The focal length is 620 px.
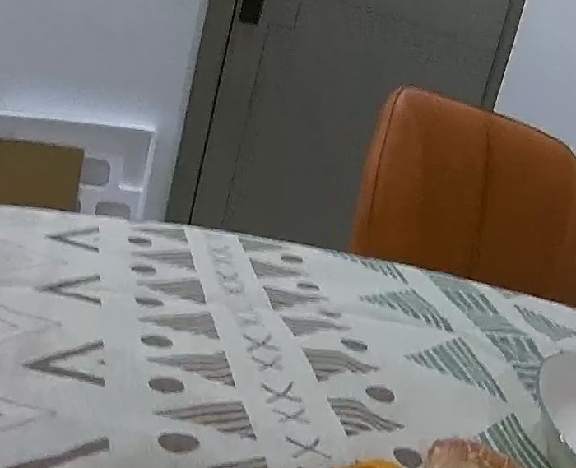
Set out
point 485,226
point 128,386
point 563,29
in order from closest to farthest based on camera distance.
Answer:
1. point 128,386
2. point 485,226
3. point 563,29

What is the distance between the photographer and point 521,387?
407 mm

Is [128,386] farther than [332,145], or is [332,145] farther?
[332,145]

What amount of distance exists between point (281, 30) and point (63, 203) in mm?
767

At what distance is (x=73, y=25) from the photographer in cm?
151.1

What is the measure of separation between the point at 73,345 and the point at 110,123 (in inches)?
54.89

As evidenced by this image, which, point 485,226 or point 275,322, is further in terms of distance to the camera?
point 485,226

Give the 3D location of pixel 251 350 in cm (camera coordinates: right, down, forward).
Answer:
(-2.1, 6.8, 35.5)

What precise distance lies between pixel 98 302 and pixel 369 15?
1503 mm

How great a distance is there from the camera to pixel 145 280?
407 millimetres

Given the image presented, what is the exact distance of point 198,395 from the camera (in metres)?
0.298

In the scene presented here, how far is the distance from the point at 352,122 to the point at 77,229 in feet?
4.546

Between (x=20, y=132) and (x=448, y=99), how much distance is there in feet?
3.852

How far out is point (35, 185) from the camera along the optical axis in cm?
158.3

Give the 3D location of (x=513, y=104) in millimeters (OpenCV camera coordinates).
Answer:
(674, -407, 1727)

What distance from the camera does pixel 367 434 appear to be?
11.87 inches

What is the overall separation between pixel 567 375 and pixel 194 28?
1.434 m

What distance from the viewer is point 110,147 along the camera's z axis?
1.627 m

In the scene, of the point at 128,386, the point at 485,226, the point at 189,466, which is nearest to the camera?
the point at 189,466

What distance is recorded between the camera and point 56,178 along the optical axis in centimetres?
159.6

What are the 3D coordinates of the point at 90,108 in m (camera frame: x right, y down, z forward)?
(-0.526, -0.359, 1.601)

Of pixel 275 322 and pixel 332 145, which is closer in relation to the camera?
pixel 275 322

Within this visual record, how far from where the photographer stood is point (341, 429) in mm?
300
